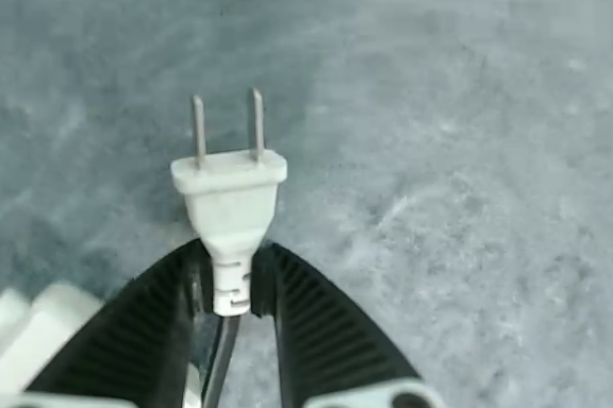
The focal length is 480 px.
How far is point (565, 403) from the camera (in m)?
0.168
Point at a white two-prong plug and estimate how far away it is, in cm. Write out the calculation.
Pixel: (229, 176)
Edges: (189, 214), (277, 187)
Size in pixels = sqrt((277 - 189)^2 + (214 - 187)^2) = 92 px
Actual size ≈ 2.2 cm
Depth = focal length * actual size / size in pixels = 480 * 2.2 / 92 = 11.5 cm
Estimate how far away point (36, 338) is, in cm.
12.2
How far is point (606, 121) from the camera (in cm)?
15.5
